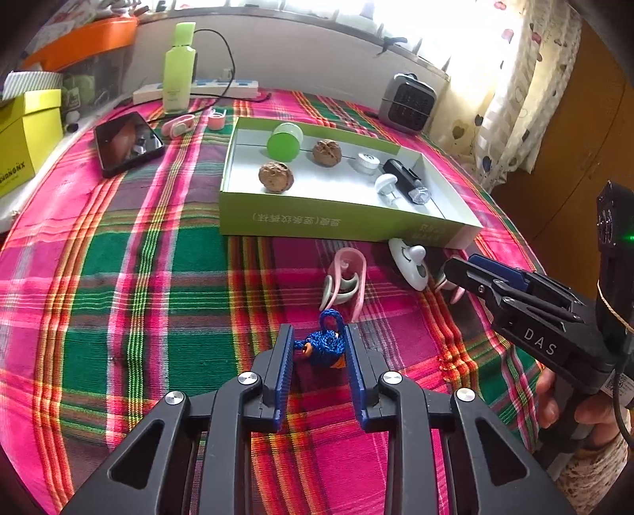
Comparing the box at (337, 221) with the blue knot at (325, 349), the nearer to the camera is the blue knot.
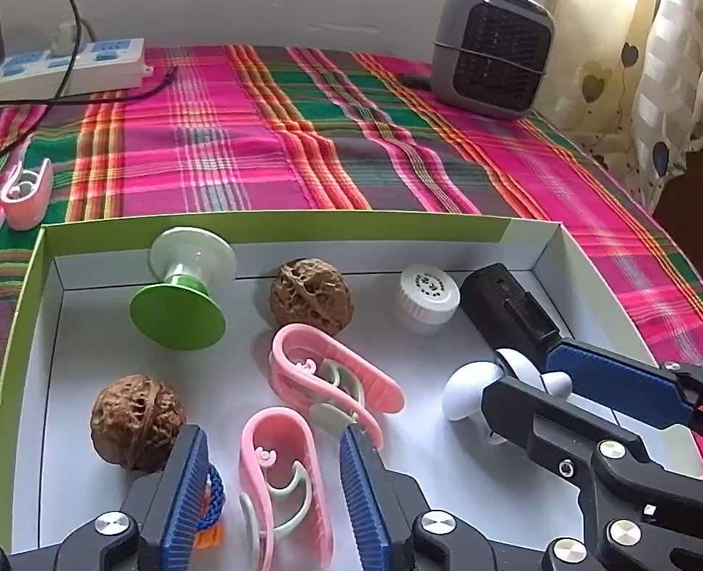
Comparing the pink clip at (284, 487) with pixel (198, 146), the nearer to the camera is the pink clip at (284, 487).
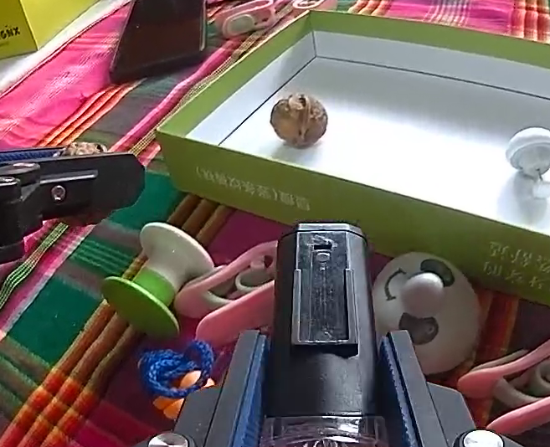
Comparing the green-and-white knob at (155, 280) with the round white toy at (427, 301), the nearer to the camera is the round white toy.
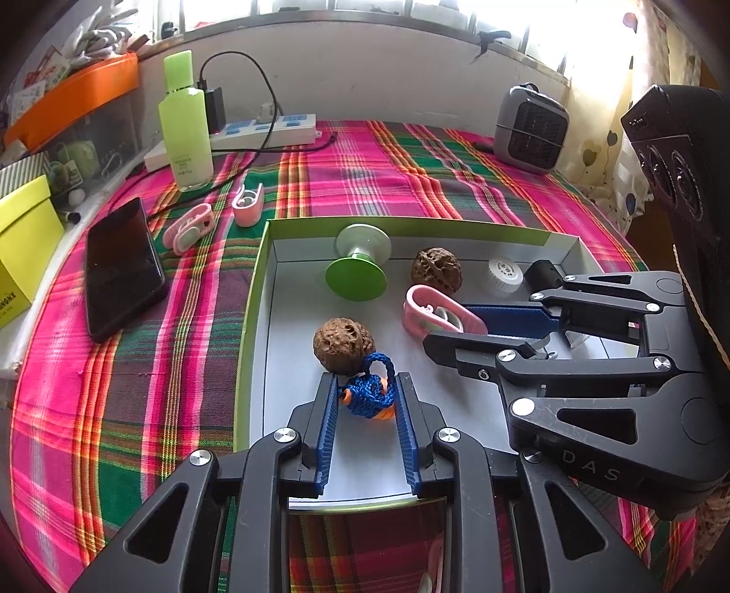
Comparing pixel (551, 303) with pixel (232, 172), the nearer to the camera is pixel (551, 303).
